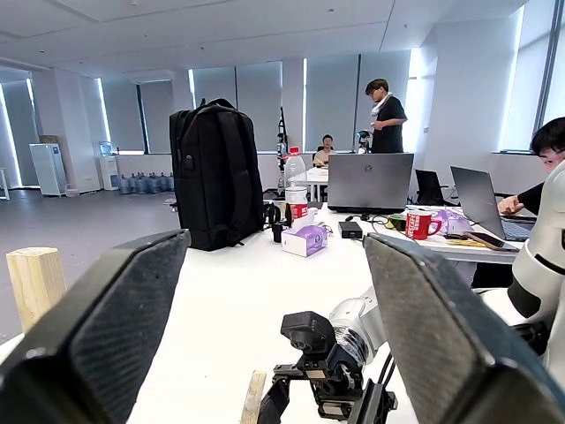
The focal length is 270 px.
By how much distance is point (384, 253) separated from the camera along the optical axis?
8.0 cm

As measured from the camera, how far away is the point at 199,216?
78.3 centimetres

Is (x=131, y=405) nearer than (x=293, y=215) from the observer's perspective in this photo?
Yes

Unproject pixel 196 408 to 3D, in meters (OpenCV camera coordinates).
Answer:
(-0.103, 0.218, 0.320)

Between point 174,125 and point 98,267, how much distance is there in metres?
0.79

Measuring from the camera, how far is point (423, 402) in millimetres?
64

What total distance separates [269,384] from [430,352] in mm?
346

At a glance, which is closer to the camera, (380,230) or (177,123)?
(177,123)

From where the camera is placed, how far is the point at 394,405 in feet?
0.88

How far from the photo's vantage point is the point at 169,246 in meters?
0.08

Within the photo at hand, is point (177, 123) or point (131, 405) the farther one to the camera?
point (177, 123)

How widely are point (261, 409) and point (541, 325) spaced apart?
0.31 m

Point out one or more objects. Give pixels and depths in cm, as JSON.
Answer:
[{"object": "red cup", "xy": [418, 224], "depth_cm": 86.6}, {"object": "purple box", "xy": [305, 240], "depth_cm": 76.4}]

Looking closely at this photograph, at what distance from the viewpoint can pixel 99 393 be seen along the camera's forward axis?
0.05m

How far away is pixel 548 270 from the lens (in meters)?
0.27

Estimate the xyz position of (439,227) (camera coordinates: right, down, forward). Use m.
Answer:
(0.541, 0.004, 0.924)

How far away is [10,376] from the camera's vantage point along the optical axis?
0.139ft

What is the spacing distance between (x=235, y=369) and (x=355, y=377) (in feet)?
0.64
